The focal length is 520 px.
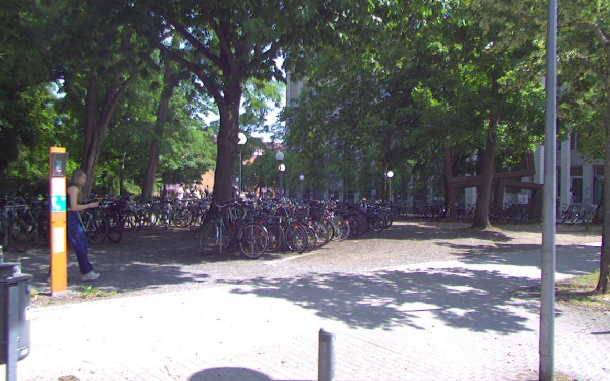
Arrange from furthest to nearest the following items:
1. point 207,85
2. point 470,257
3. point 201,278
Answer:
point 207,85 > point 470,257 > point 201,278

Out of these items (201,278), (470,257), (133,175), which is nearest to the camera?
(201,278)

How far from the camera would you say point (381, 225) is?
21727 millimetres

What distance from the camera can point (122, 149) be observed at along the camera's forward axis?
31.7 meters

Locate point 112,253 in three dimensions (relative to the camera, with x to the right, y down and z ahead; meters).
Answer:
(-3.95, 1.24, 10.40)

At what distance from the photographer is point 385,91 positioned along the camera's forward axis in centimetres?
3895

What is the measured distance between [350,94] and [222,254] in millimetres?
25884

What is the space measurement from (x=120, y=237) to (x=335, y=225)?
6.88 meters

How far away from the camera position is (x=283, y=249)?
12003mm

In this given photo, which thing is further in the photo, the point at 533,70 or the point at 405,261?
the point at 405,261

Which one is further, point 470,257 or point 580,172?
point 580,172

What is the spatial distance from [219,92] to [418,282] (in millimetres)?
8615

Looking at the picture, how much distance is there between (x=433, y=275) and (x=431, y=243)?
5.80 m

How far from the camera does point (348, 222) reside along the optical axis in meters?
16.6

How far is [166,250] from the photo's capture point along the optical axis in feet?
36.8

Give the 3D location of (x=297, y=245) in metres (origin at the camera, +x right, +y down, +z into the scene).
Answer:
(-0.19, 1.28, 12.55)

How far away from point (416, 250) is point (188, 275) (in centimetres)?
648

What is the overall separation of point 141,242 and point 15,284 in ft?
20.7

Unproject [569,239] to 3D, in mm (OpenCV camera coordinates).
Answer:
(8867, 1607, 18186)

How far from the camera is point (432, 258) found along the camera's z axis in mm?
11424

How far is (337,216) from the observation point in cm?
1575

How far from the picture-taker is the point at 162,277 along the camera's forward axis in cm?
786
